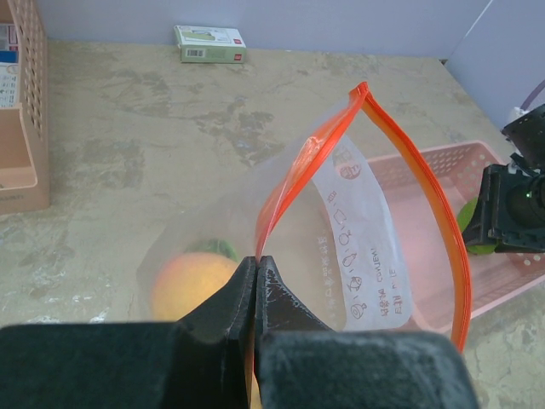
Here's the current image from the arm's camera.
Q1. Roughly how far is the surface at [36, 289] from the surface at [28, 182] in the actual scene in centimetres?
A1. Straight line: 12.8 centimeters.

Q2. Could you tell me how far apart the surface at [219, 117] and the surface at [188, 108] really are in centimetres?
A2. Close to 4.8 centimeters.

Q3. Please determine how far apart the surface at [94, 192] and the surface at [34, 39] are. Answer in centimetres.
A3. 23.6 centimeters

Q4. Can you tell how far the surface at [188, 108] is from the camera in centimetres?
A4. 50.2 centimeters.

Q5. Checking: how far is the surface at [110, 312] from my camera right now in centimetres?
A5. About 32.5 centimeters.

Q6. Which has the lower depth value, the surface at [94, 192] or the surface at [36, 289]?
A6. The surface at [36, 289].

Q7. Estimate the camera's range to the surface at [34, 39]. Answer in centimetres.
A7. Close to 43.5 centimeters.

